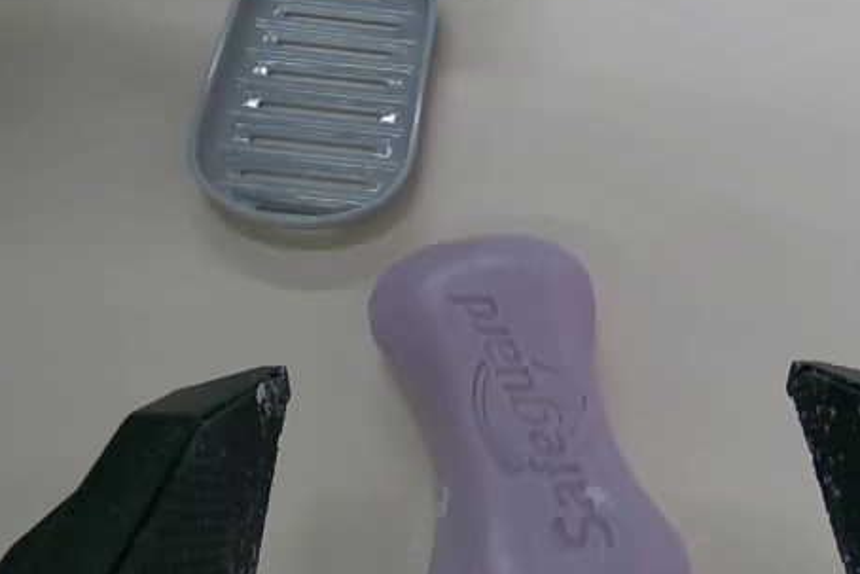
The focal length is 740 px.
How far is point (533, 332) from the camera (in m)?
0.145
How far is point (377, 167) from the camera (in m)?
0.200
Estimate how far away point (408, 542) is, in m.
0.151
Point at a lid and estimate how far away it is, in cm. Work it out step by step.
Position in the image: (309, 108)
Endpoints: (213, 63), (421, 111)
Apparent span = √((421 − 213)² + (111 − 63)²) = 213 px
True span ≈ 6.1 cm
Distance = focal length × true span / apparent span = 740 × 6.1 / 213 = 21.2 cm
